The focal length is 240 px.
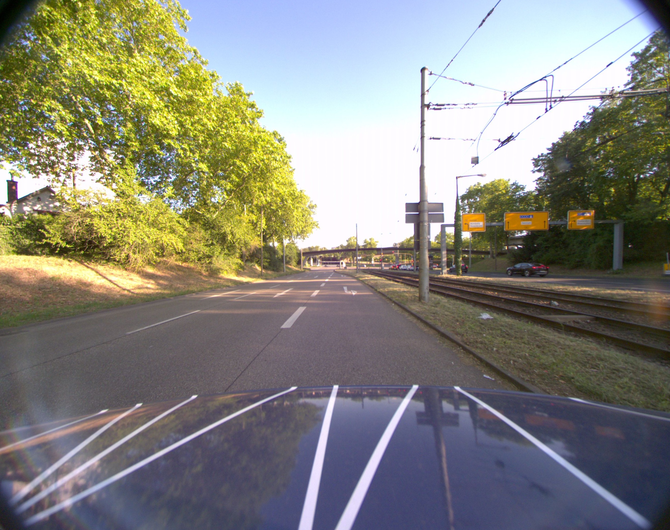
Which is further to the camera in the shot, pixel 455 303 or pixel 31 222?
pixel 31 222

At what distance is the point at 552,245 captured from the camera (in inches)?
1408

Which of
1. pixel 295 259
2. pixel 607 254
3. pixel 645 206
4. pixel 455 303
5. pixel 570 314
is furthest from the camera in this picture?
pixel 295 259

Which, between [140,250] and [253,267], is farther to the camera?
[253,267]

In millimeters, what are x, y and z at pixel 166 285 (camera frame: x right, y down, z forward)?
(-11633, 1236, 16092)

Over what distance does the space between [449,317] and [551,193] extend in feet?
139

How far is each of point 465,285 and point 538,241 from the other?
2917cm

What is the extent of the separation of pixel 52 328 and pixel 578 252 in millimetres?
47983

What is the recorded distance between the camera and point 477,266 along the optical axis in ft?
179

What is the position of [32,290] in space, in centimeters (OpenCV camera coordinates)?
(-1301, 99, 1009)

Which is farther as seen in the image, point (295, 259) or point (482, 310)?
point (295, 259)

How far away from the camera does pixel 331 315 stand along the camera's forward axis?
7733mm

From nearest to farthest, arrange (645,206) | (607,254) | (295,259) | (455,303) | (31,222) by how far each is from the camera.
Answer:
(455,303) < (31,222) < (645,206) < (607,254) < (295,259)

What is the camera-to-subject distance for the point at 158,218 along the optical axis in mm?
14926

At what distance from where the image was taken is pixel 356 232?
125 feet

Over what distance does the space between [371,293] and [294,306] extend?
497cm

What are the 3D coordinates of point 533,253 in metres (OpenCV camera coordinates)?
(32.86, -2.31, 39.20)

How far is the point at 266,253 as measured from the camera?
144 feet

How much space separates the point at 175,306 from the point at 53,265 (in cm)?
841

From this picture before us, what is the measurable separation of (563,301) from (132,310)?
1845 cm

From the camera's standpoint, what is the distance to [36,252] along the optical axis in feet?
52.1

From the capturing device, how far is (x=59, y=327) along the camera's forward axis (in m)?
7.31

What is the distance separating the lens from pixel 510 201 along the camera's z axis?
144ft
